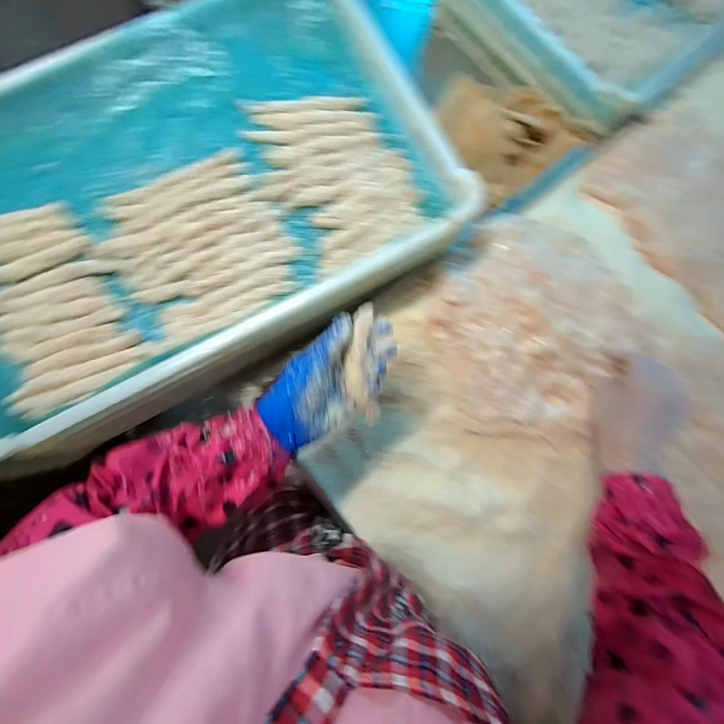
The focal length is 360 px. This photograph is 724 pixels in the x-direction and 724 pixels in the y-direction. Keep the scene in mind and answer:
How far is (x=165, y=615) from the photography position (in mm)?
194

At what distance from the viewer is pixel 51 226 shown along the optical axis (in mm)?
410

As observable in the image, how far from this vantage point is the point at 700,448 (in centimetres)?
43.4

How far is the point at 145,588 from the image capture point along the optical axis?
197 mm

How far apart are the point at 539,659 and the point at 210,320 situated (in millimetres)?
560

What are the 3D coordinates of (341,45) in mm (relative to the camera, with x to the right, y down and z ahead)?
(-27, -412, 467)

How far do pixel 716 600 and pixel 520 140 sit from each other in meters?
0.577

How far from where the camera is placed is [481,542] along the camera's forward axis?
44.0 cm

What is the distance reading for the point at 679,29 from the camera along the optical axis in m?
0.556

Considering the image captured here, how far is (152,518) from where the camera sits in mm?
254

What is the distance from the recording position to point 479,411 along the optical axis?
0.453m

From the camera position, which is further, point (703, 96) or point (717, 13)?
point (717, 13)

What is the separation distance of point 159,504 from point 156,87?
48.3 cm

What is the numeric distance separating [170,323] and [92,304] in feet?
0.298

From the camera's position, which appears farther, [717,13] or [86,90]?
[717,13]

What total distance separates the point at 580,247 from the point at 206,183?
0.477 m

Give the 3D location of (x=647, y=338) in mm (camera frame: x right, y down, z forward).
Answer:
(342, -28, 429)

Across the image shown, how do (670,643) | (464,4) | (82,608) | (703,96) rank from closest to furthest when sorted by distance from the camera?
1. (82,608)
2. (670,643)
3. (703,96)
4. (464,4)

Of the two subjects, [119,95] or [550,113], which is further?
[550,113]

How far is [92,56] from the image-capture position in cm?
40.8

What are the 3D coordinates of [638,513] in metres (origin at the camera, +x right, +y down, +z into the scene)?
(0.254, 0.139, 0.329)

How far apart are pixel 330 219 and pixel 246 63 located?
225 millimetres

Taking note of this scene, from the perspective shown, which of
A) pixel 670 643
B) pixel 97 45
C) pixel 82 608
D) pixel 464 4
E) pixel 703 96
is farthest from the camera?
pixel 464 4
